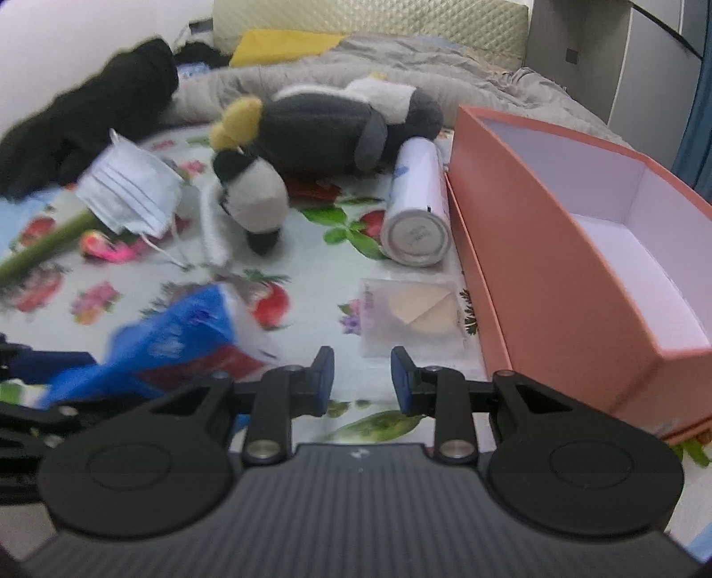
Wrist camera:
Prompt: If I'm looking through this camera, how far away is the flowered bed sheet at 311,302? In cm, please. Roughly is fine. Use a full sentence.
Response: The z-distance from the camera to the flowered bed sheet at 311,302 is 25 cm.

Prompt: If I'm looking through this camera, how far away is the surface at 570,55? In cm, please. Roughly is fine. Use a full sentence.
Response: The z-distance from the camera to the surface at 570,55 is 140 cm.

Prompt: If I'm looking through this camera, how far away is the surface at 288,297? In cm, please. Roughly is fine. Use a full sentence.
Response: The z-distance from the camera to the surface at 288,297 is 25 cm.

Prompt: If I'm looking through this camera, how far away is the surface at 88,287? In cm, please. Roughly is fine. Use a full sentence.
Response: The z-distance from the camera to the surface at 88,287 is 24 cm.

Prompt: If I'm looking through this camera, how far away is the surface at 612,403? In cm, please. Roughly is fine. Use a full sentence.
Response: The z-distance from the camera to the surface at 612,403 is 8 cm.

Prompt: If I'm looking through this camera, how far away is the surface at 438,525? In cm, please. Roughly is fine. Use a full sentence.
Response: The z-distance from the camera to the surface at 438,525 is 4 cm.

